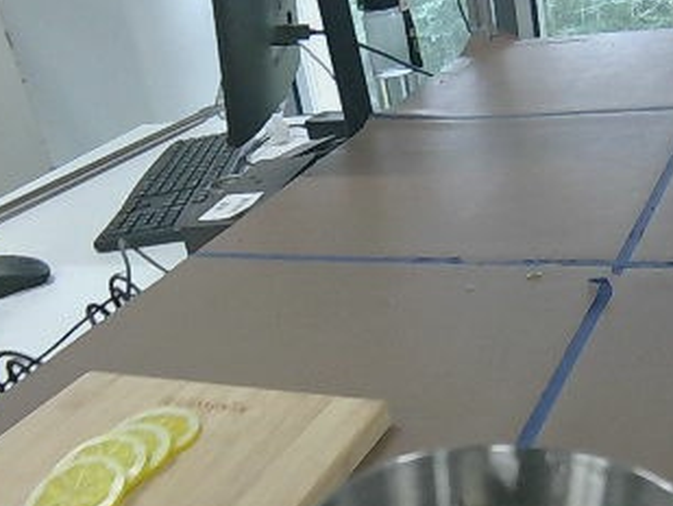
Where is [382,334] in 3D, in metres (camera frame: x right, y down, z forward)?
(0.033, 0.059, 0.727)

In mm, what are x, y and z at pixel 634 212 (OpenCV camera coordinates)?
(251, -34, 842)

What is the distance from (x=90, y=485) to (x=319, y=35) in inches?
36.22

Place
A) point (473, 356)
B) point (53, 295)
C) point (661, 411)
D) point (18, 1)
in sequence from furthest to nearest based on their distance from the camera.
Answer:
1. point (18, 1)
2. point (53, 295)
3. point (473, 356)
4. point (661, 411)

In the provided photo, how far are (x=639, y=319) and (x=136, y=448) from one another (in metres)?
0.338

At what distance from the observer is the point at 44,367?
77.9 centimetres

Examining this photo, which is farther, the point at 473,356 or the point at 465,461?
the point at 473,356

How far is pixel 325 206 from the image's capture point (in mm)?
1010

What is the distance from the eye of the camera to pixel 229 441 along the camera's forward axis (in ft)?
1.951

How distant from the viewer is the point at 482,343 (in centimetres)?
68.4

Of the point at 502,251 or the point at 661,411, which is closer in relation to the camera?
the point at 661,411

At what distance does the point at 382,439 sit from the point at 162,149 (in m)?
1.209

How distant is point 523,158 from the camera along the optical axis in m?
1.029

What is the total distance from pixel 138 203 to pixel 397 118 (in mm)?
397

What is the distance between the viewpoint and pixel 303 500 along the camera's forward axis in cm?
52.8

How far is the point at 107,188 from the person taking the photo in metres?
1.585

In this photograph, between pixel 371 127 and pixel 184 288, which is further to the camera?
pixel 371 127

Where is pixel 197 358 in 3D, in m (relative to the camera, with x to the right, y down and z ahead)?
(-0.102, 0.078, 0.749)

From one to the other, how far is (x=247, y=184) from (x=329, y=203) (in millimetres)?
258

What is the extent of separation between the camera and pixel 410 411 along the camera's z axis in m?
0.621

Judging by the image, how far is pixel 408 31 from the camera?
1501mm

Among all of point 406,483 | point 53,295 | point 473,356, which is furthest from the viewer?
point 53,295

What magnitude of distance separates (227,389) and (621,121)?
61.4 cm
